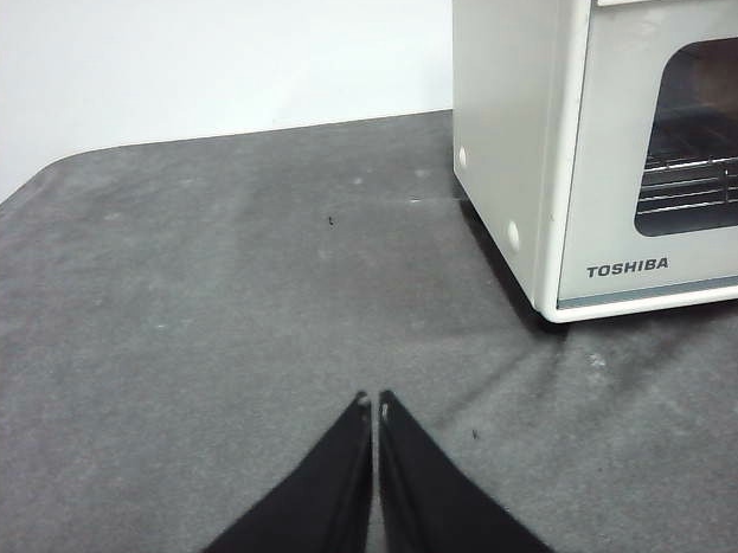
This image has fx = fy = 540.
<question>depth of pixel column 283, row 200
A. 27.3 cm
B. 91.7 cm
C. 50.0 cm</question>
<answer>C. 50.0 cm</answer>
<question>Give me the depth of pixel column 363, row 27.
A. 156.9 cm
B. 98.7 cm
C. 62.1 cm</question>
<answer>C. 62.1 cm</answer>
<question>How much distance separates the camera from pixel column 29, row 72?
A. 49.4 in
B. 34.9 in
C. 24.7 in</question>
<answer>C. 24.7 in</answer>
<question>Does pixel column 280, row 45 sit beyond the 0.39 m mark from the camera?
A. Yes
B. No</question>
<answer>A. Yes</answer>
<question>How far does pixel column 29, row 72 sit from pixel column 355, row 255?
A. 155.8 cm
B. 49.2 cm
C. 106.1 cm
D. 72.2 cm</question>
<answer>B. 49.2 cm</answer>
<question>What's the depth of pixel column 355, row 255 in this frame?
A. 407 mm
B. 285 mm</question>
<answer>A. 407 mm</answer>
